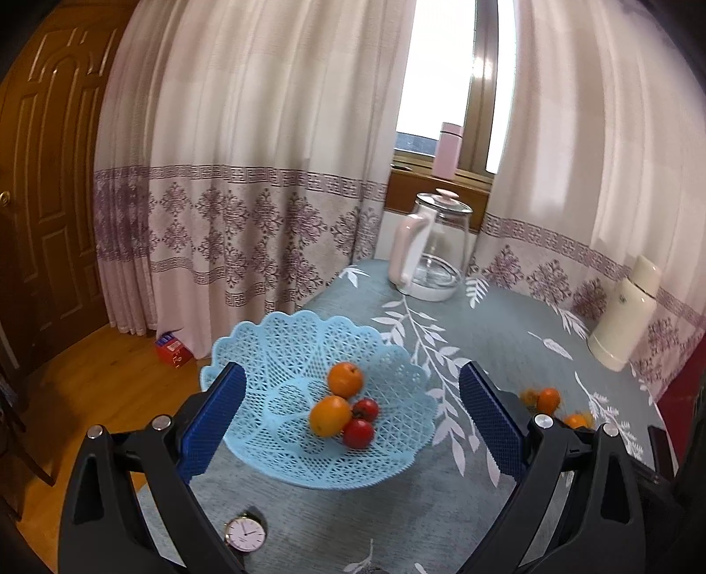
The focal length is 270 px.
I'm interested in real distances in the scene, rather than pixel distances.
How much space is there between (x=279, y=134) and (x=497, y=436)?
2.480 feet

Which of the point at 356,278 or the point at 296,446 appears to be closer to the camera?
the point at 296,446

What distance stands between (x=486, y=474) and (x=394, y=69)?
82.6 cm

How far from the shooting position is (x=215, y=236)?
0.89 metres

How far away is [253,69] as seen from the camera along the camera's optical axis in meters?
0.55

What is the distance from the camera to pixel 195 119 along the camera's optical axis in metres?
0.72

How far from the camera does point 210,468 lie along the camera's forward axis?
0.17 metres

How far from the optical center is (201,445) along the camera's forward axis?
66mm

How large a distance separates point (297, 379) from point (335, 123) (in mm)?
603

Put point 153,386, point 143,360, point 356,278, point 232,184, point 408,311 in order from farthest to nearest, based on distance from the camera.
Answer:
point 143,360 → point 153,386 → point 232,184 → point 356,278 → point 408,311

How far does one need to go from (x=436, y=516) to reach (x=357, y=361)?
0.20 meters

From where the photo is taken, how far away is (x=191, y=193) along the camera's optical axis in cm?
80.5

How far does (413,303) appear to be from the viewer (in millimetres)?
495

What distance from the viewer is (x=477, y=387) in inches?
3.68

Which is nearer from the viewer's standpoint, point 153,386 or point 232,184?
point 232,184

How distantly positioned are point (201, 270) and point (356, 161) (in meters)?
0.70

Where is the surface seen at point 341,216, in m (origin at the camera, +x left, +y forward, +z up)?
(0.029, 0.690, 0.182)

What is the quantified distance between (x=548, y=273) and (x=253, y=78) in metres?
0.98

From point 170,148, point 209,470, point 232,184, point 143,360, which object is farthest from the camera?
point 143,360

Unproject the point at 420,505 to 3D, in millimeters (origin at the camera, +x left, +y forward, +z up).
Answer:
(-60, 177, -192)

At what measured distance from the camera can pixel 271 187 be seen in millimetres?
693

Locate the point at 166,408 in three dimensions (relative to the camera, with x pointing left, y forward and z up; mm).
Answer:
(785, 861, -508)

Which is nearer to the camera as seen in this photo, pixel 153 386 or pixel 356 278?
pixel 356 278
